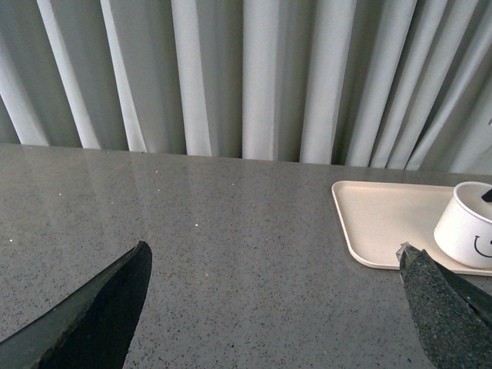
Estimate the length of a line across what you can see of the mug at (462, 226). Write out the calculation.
True size: about 11.3 cm
Endpoints: (462, 182), (462, 263)
Apparent size = 263 - 182 = 81 px
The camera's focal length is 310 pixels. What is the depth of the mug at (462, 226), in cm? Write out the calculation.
Depth = focal length * true size / apparent size = 310 * 11.3 / 81 = 43.2 cm
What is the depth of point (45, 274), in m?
0.397
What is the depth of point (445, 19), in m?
0.492
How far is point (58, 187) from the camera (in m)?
0.585
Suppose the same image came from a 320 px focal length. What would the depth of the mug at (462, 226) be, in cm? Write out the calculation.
Depth = focal length * true size / apparent size = 320 * 11.3 / 81 = 44.6 cm
